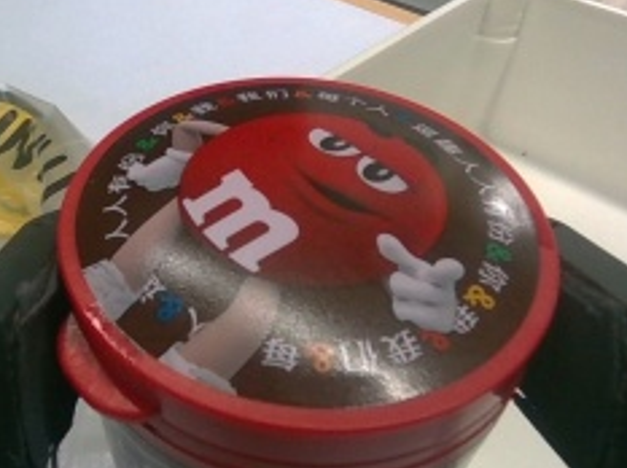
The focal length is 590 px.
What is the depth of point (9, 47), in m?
0.375
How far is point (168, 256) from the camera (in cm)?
6.0
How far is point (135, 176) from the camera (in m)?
0.070
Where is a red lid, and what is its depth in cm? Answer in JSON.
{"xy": [310, 256], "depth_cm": 5.9}
